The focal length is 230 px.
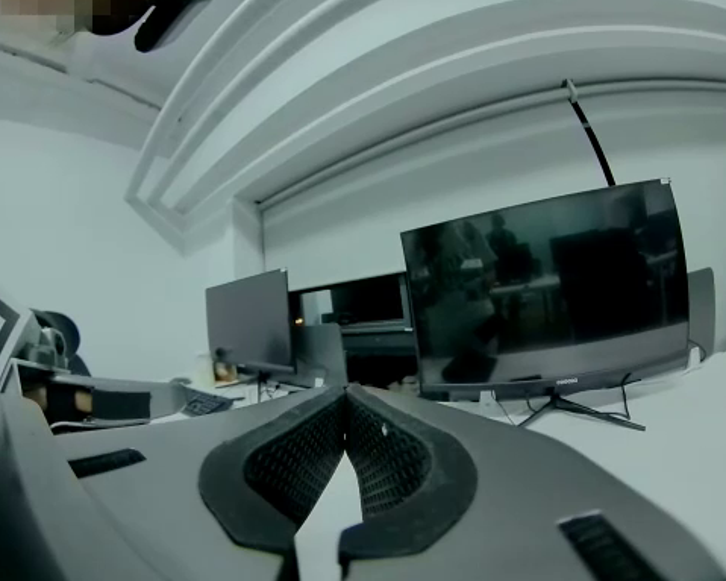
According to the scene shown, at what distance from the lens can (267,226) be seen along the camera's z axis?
131.5 centimetres

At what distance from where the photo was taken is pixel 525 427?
39.4 centimetres

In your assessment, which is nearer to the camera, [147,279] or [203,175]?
[203,175]

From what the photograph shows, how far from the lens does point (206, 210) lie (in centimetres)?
134.6

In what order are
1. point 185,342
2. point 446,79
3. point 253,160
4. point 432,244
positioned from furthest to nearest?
point 185,342
point 253,160
point 446,79
point 432,244

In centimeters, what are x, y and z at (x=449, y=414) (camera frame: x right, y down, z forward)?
(3.5, 5.0, 8.3)

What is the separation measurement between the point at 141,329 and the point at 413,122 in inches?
81.53

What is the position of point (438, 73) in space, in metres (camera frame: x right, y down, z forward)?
(0.289, -0.771, 0.607)

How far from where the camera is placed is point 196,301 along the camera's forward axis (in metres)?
1.44

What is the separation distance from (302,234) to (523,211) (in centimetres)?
103.4

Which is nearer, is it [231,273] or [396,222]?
[396,222]

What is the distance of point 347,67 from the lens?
67.2 cm

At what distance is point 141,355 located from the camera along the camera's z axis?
1168 mm

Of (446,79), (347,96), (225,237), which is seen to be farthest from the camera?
(225,237)

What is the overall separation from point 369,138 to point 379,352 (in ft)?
3.22

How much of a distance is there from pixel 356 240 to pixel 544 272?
77.5cm

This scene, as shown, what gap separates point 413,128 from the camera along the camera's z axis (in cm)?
83.7

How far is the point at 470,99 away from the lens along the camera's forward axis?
682 mm

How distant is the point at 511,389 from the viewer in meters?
0.41

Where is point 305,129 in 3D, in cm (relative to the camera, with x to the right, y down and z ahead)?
(-26.6, -76.6, 92.0)

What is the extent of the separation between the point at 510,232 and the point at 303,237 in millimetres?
998

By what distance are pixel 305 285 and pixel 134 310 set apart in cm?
130.3
